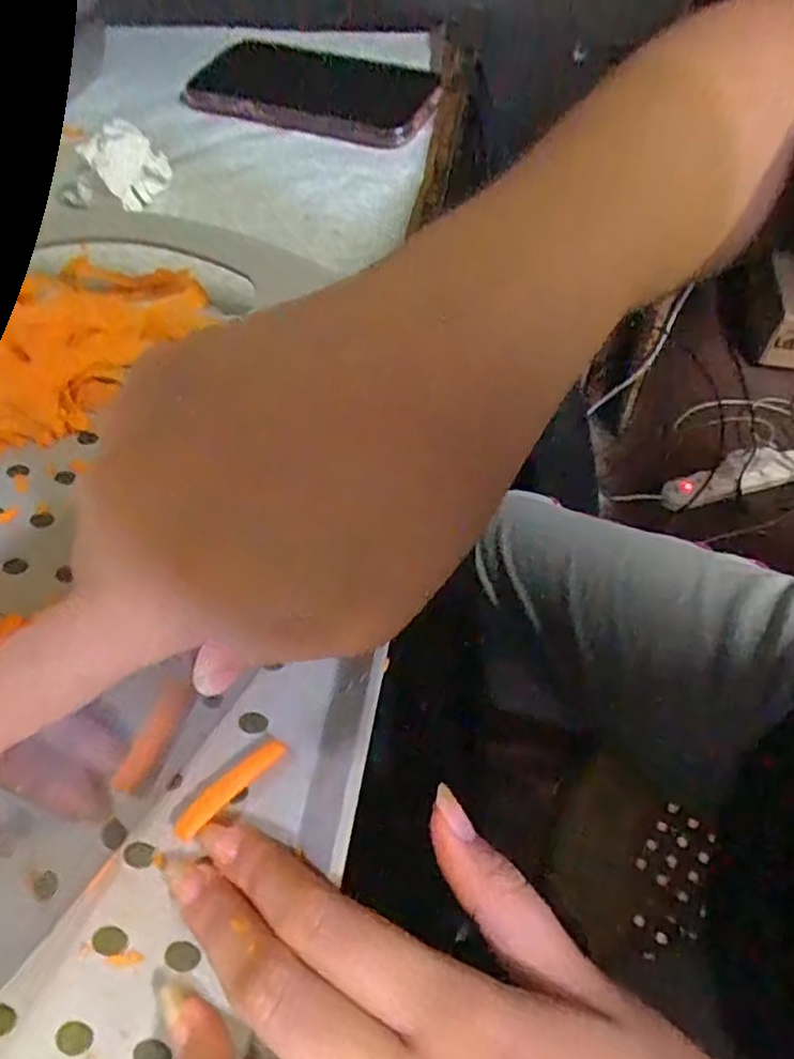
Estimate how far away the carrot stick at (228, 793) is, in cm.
20.1
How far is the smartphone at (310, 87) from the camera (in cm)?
42.9
